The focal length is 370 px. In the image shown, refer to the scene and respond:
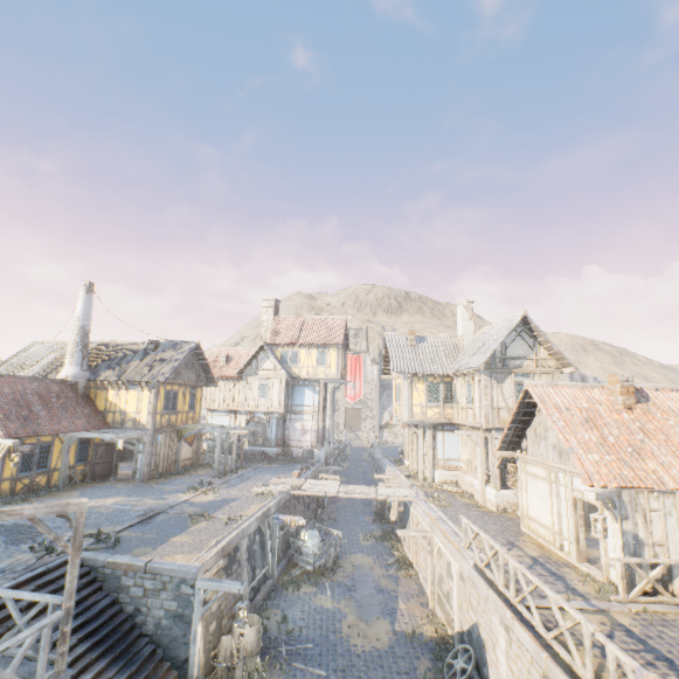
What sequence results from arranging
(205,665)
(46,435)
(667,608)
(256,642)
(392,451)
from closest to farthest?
(667,608), (205,665), (256,642), (46,435), (392,451)

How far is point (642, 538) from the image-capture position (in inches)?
422

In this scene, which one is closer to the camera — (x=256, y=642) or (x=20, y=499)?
(x=256, y=642)

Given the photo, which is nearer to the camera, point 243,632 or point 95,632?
point 95,632

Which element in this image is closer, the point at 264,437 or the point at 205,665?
the point at 205,665

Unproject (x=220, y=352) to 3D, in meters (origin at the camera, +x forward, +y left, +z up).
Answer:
(37.23, 12.03, -1.42)

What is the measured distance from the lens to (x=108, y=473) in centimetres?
2185

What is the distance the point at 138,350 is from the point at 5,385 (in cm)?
795

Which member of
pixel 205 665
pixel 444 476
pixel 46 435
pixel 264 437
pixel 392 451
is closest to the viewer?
pixel 205 665

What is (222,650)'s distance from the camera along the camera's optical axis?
1135 centimetres

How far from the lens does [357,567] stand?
19.2m

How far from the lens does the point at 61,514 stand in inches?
270

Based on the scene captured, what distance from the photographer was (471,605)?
12088 mm

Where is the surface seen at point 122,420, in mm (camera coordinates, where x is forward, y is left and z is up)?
(22578, 13408, -5044)

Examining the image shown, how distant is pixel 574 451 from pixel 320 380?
74.1 feet

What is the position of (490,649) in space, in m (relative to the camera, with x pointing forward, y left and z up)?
(10.67, -4.23, -8.76)

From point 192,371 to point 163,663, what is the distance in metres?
18.0

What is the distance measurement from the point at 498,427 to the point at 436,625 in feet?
30.3

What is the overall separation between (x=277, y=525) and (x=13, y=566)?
9528 millimetres

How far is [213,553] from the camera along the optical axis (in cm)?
1208

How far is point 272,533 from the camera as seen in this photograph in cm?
1807

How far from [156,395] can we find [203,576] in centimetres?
1401

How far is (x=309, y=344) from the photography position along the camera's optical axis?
32520mm
